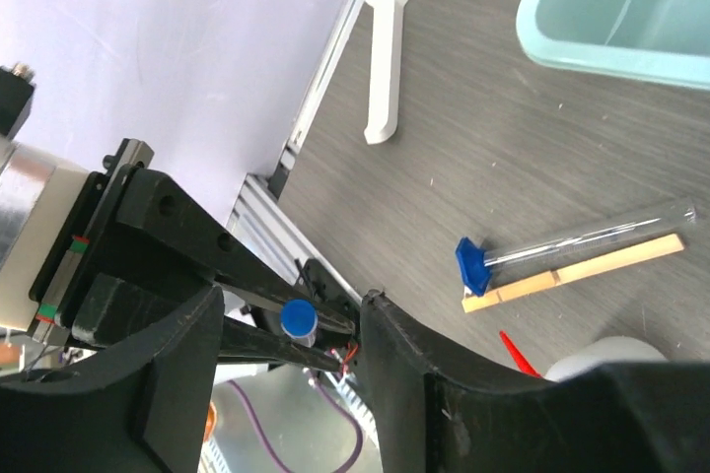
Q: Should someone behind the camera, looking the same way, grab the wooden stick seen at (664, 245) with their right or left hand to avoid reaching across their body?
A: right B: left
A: A: right
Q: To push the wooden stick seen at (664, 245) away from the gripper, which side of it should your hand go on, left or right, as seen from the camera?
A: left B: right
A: A: left
